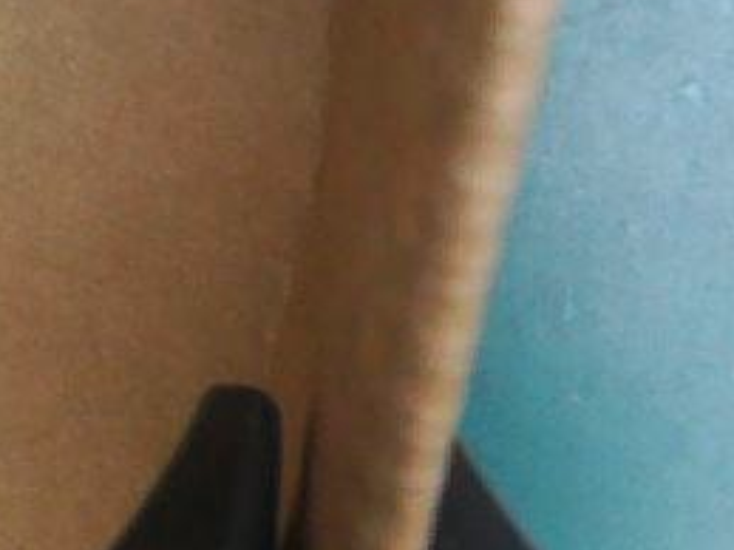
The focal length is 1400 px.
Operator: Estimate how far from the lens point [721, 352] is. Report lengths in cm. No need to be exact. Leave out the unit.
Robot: 22
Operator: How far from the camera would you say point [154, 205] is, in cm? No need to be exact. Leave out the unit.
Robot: 19
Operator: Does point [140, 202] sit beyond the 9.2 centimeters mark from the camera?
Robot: Yes.
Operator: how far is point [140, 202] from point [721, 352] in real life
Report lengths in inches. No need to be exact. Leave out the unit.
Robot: 4
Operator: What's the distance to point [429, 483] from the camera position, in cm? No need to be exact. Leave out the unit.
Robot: 9
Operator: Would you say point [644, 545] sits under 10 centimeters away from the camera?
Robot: No.
